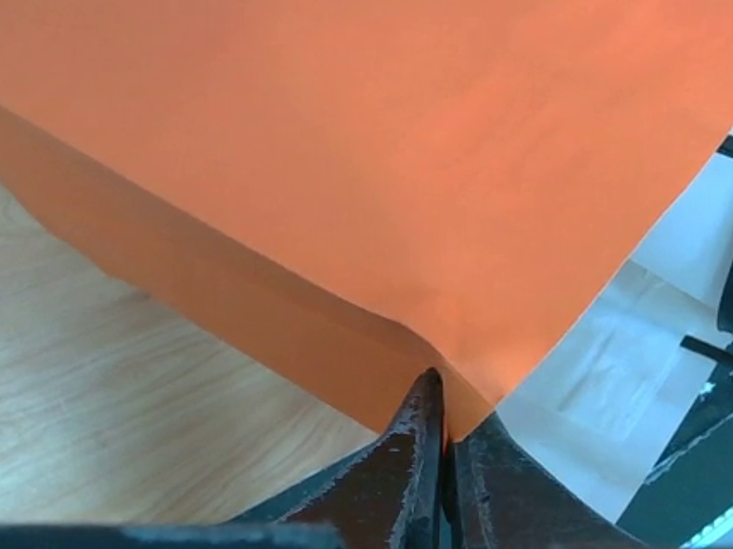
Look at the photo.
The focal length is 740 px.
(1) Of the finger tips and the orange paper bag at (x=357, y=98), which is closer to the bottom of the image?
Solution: The finger tips are nearer the bottom of the image than the orange paper bag at (x=357, y=98).
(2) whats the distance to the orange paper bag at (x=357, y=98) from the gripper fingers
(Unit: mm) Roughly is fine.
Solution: It's 61 mm.
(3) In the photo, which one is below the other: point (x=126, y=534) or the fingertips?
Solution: In the photo, point (x=126, y=534) is below the fingertips.
